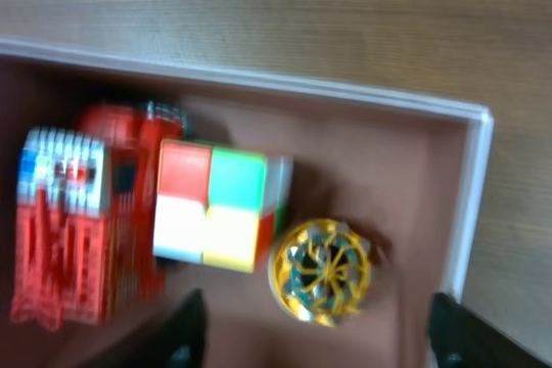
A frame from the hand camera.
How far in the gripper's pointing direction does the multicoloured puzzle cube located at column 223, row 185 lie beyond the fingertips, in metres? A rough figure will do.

0.05

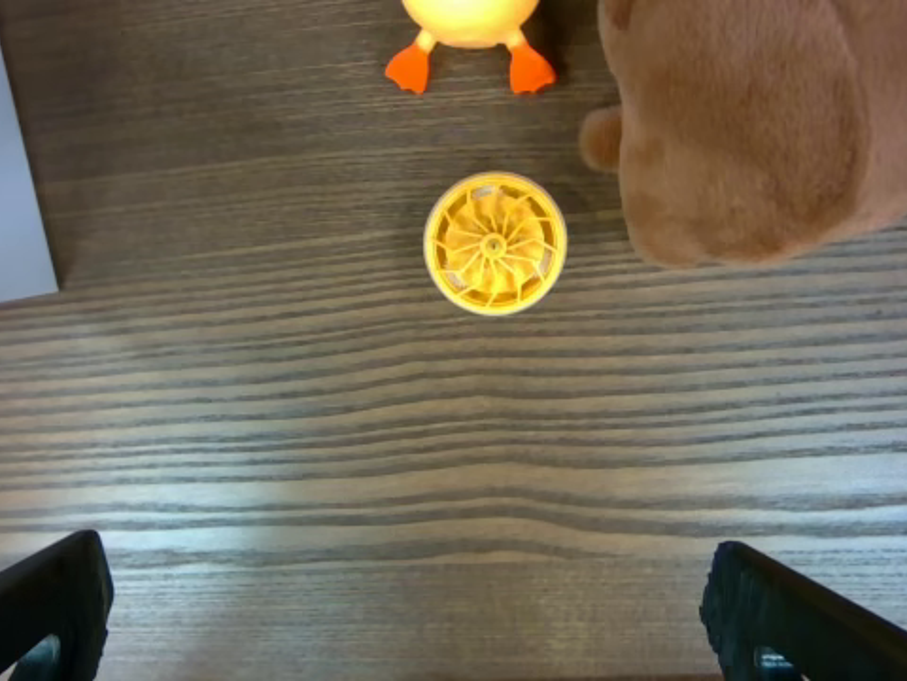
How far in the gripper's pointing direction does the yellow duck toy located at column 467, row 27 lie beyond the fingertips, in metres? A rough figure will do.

0.15

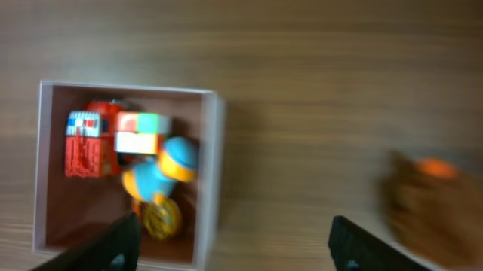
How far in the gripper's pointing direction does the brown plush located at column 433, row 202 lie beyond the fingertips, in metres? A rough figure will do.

0.15

